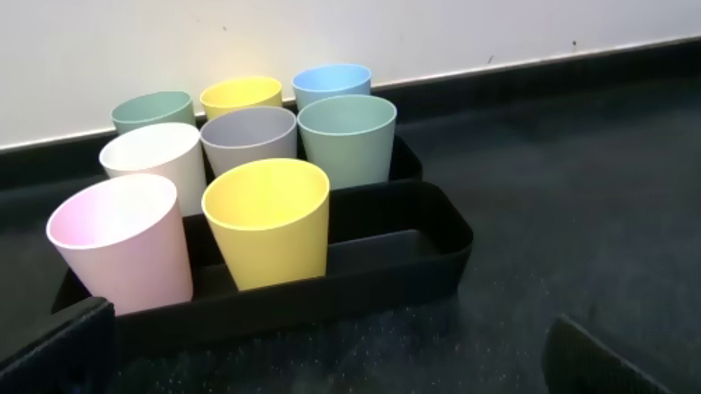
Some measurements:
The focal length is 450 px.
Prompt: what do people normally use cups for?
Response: holding drinks

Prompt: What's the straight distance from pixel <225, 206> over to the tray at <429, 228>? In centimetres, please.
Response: 16.0

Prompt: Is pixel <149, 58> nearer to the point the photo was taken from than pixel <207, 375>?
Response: Nope

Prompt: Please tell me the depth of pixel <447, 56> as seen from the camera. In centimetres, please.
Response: 53.6

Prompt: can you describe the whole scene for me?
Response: eight cups in pastel colours stand in rows in dark trays on a dark surface, with a pale wall behind them. the front row has an empty space on its right side. dark gripper parts show at the bottom left and right edges.

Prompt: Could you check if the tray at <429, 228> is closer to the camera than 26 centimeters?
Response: Nope

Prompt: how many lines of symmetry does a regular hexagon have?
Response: a regular hexagon has six lines of symmetry.

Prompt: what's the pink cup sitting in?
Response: a black tray

